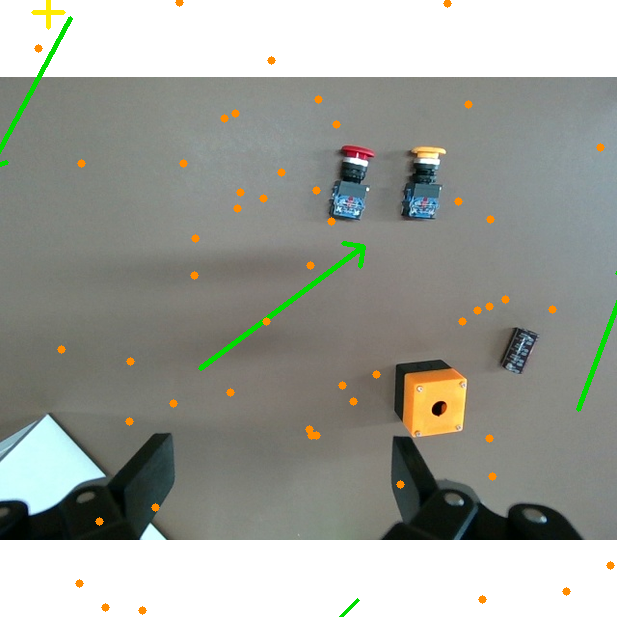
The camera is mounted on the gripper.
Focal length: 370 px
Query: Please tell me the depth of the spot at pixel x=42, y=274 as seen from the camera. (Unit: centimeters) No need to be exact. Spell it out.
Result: forty-two centimetres
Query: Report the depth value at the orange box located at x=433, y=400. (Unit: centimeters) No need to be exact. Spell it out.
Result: forty-eight centimetres
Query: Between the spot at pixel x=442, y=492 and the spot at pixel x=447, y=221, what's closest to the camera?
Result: the spot at pixel x=442, y=492
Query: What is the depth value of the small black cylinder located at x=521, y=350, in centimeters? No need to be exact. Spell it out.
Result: fifty-three centimetres
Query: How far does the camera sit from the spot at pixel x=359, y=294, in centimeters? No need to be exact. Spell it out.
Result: forty-nine centimetres
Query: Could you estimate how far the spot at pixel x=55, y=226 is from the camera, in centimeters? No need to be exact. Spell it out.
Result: forty-one centimetres
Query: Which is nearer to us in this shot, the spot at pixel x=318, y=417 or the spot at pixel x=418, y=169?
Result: the spot at pixel x=418, y=169
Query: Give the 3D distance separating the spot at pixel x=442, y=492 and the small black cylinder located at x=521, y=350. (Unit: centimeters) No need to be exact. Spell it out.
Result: forty-nine centimetres
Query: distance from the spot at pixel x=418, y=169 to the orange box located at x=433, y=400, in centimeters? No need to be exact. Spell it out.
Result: twenty-nine centimetres
